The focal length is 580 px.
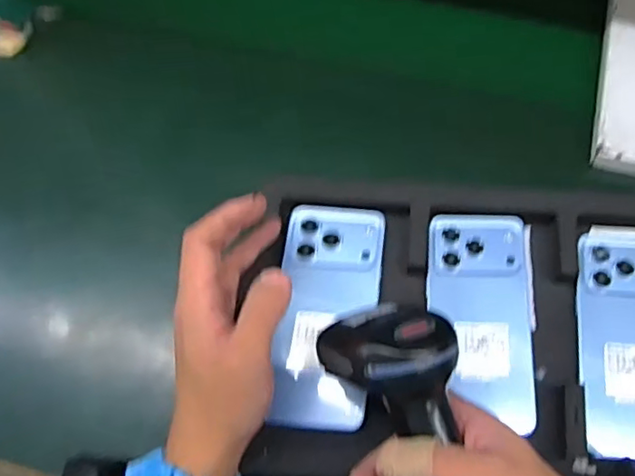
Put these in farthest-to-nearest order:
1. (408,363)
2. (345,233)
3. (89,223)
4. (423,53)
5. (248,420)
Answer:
(423,53) > (89,223) > (345,233) > (248,420) > (408,363)

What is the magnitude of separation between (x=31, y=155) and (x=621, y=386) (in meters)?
0.504

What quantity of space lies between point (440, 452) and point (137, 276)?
296 millimetres

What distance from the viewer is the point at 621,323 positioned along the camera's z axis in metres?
0.391

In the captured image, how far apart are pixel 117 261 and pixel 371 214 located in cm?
20.6

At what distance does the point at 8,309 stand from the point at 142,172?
142 millimetres

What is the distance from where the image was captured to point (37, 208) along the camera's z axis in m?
0.524

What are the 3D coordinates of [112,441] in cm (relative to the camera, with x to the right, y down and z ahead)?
(-13.4, 13.9, 43.3)

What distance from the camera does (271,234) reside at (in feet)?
1.404

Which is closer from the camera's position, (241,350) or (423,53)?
(241,350)

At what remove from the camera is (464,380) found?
1.297 ft

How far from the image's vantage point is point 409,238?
17.11 inches

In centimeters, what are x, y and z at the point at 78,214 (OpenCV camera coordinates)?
(-18.7, -1.9, 51.6)

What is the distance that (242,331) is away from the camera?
13.03 inches

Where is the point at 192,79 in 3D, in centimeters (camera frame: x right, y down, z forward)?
(-10.5, -14.2, 54.5)

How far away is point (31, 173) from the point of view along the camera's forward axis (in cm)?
53.4

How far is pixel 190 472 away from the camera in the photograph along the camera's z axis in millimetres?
336

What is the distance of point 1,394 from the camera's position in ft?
1.511

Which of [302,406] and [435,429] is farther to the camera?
[302,406]

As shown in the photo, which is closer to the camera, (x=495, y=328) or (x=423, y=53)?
(x=495, y=328)

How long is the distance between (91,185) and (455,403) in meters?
0.352

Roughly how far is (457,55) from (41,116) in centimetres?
37.6

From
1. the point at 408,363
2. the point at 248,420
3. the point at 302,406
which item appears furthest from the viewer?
the point at 302,406
